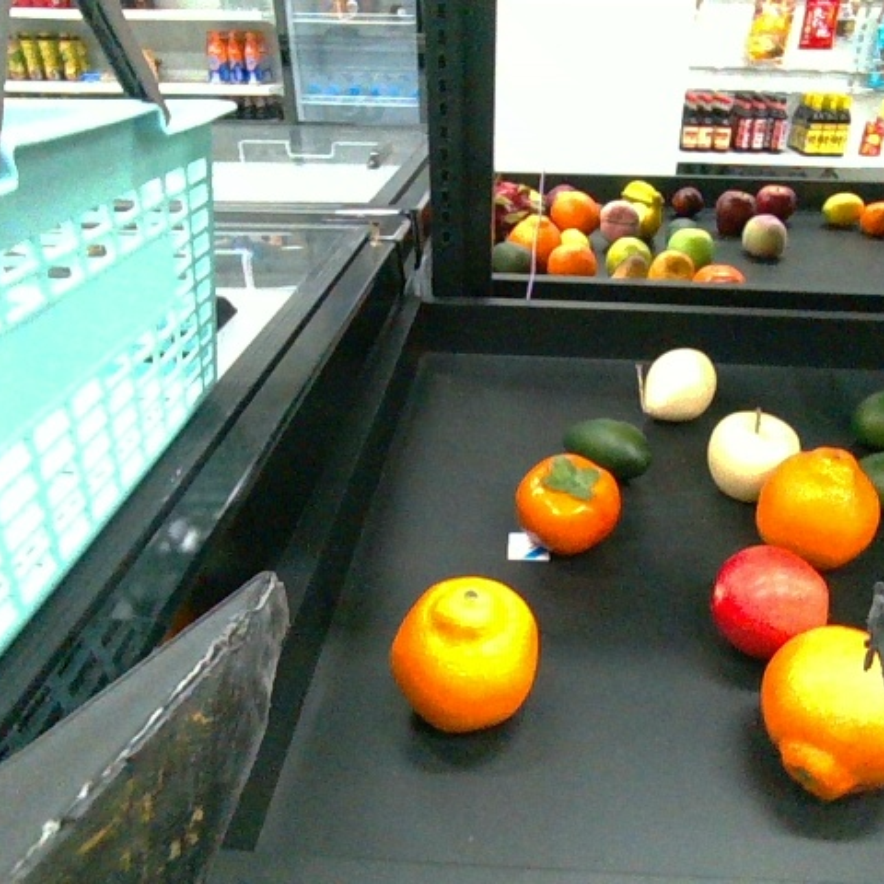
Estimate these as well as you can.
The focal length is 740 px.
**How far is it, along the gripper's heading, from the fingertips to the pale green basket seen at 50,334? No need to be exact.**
The pale green basket seen at 50,334 is 22 centimeters ahead.

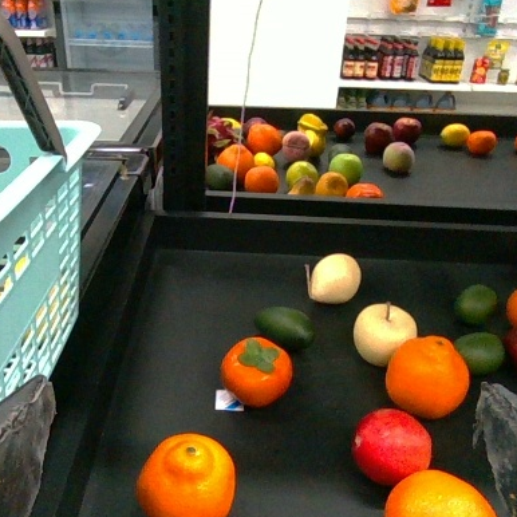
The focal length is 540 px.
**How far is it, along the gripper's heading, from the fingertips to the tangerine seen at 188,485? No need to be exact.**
The tangerine seen at 188,485 is 24 centimeters ahead.

